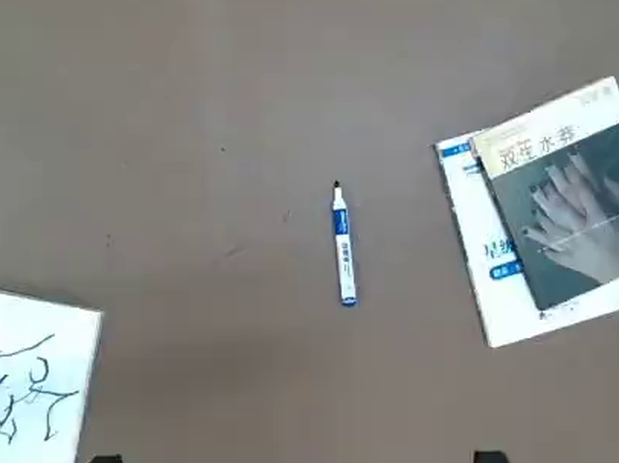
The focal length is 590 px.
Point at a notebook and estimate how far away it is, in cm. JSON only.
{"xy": [567, 174], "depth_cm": 63.7}
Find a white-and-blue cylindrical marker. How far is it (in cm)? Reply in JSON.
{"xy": [340, 212], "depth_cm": 64.6}
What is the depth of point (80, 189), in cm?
63.3
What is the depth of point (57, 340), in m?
0.641
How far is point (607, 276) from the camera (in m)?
0.654
